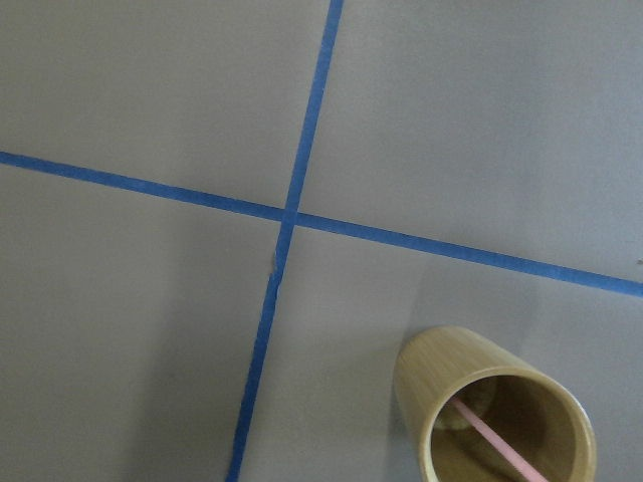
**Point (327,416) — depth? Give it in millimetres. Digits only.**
351

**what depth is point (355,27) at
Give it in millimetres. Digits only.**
354

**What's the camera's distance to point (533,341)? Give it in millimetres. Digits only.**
344

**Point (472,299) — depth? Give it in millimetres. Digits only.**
347

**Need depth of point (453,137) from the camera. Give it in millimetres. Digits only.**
350

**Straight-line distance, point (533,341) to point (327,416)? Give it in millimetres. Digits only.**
164

